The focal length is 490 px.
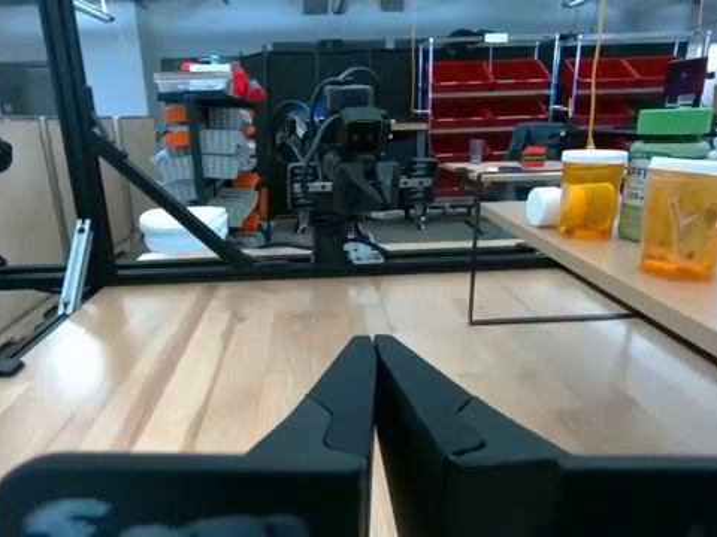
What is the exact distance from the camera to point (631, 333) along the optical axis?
1.865 ft

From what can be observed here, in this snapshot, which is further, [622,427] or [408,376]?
[622,427]

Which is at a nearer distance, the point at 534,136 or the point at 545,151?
the point at 545,151

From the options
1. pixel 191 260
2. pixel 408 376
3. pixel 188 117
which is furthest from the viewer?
pixel 188 117

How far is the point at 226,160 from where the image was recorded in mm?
2670

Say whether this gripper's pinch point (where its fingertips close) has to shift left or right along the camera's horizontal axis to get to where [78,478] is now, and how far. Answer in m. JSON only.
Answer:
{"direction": "left", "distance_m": 0.023}

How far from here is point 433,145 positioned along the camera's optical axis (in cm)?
418.4

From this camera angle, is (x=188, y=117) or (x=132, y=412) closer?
(x=132, y=412)

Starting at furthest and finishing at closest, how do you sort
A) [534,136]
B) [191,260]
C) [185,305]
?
[534,136] → [191,260] → [185,305]

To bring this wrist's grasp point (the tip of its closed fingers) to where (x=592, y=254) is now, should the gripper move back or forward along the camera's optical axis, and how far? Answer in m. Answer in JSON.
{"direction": "forward", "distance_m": 0.250}

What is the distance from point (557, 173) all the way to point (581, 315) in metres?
2.125

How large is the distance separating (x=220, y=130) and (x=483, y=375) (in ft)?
8.086

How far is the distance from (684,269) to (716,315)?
0.052m

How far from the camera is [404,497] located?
79mm

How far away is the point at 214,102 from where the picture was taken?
2.544 metres

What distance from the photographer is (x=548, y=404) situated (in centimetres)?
43.3

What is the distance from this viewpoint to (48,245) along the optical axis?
2.615 m

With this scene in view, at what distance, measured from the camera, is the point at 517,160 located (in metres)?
3.078

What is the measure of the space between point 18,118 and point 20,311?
3.435 feet

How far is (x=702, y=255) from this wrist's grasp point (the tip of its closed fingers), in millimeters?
266

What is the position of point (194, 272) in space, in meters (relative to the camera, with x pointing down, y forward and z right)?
(0.006, 0.738, -0.255)

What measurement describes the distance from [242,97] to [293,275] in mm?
2170

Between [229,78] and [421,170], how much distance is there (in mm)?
2088

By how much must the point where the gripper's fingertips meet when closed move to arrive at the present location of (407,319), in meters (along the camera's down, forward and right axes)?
(0.045, 0.499, 0.056)

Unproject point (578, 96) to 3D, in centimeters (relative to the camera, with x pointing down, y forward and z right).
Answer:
(-157.3, 455.5, 199.7)

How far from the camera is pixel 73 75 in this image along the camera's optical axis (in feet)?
2.104

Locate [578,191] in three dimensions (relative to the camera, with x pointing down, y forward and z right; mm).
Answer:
(-59, 383, 168)
